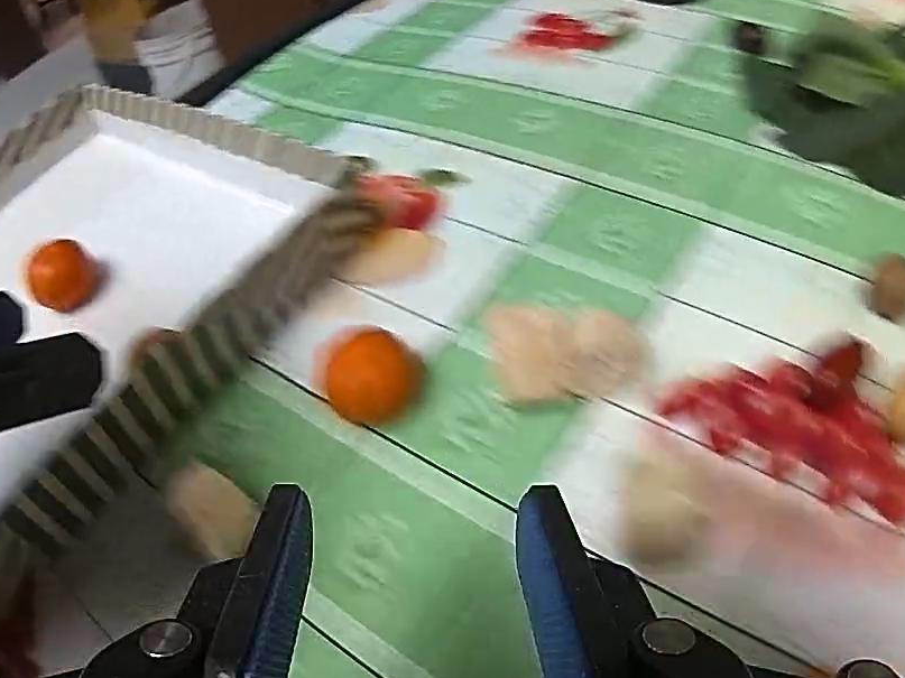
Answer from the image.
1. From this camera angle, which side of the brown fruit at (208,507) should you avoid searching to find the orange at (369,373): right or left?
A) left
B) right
A
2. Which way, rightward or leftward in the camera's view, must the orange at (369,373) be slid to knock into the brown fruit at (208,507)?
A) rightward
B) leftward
B
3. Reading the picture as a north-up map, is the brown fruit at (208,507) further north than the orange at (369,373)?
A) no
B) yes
A
